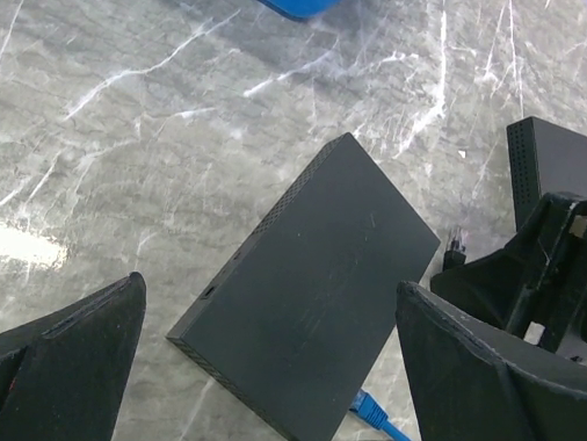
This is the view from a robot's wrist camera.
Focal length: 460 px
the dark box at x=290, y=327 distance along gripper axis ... 0.03 metres
